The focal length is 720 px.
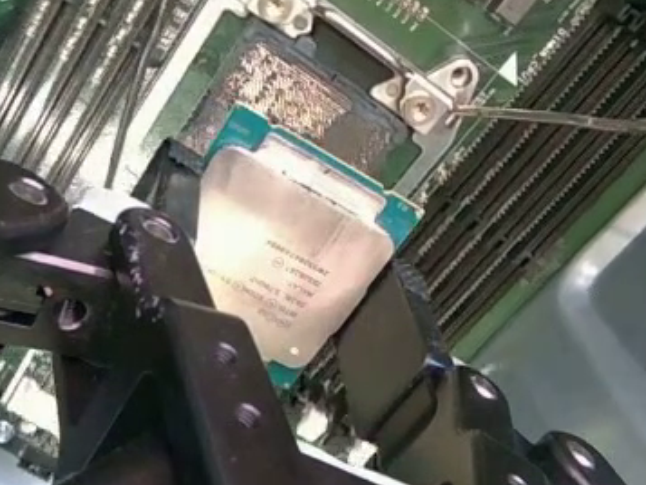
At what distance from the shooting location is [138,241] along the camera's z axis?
106 millimetres

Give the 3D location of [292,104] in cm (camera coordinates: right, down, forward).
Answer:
(-0.9, -3.7, 19.5)

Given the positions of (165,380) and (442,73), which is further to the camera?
(442,73)

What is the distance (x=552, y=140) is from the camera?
0.206 m

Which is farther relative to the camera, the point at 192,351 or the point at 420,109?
the point at 420,109

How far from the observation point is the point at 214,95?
19.2 cm

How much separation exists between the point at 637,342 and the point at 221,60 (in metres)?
0.130

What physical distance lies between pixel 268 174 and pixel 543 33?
0.096 metres

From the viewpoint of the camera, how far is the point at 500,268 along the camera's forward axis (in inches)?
8.81

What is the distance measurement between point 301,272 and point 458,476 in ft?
0.209

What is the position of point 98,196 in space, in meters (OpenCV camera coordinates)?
(-0.039, -0.008, 0.122)

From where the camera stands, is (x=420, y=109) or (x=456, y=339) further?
(x=456, y=339)

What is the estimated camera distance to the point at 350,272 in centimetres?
15.4

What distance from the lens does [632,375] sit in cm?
18.5

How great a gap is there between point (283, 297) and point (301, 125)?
0.061 meters

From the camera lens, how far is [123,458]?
7.4cm

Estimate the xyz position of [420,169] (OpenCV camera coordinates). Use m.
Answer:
(0.027, -0.021, 0.209)

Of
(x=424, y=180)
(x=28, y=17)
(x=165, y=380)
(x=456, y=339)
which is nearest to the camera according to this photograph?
(x=165, y=380)

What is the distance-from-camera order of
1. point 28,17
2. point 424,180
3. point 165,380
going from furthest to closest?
point 424,180, point 28,17, point 165,380

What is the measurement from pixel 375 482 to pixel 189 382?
0.098 ft

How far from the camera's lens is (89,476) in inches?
2.73

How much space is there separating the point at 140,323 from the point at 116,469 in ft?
0.083

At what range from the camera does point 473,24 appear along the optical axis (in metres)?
0.195
